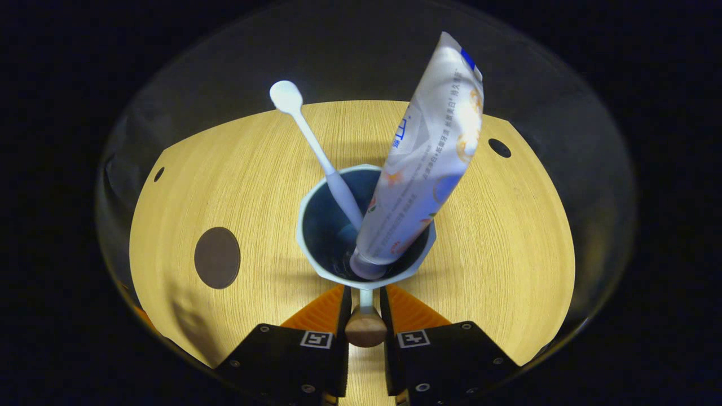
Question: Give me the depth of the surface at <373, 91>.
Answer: About 0.291m.

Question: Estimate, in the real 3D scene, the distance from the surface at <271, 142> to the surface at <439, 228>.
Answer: About 0.305m.

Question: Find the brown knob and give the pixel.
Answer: <366, 330>

